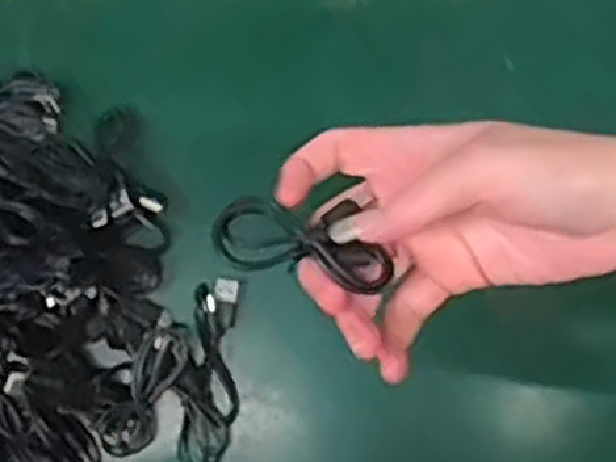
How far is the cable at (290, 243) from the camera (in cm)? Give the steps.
Edges: (211, 229), (394, 267)
Physical size ~ 7.0 cm
Size in the image = sqrt((394 - 211)**2 + (267 - 229)**2) = 187 px
Focal length ~ 960 px
Distance = focal length * physical size / size in the image = 960 * 7.0 / 187 = 35.9 cm
